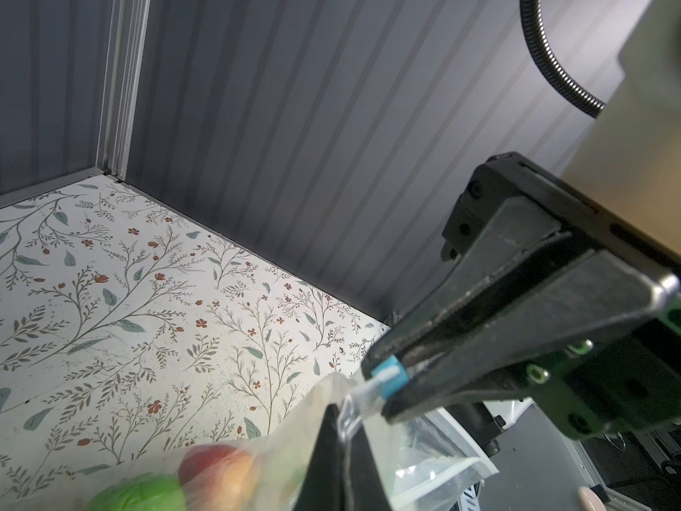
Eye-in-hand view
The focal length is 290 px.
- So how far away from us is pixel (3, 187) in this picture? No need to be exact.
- 45 cm.
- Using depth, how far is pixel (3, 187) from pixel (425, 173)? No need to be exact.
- 72 cm.
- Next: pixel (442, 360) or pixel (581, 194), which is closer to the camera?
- Pixel (442, 360).
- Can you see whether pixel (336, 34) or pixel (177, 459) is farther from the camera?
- Pixel (336, 34).
